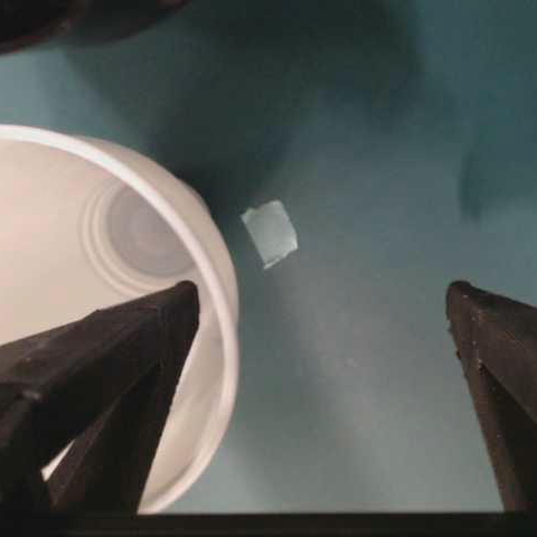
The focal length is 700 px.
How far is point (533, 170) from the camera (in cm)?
18.0
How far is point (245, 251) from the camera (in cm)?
19.4
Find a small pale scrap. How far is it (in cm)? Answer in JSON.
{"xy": [270, 234], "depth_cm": 19.2}
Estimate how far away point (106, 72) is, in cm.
18.0
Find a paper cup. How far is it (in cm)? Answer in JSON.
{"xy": [45, 291], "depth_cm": 17.7}
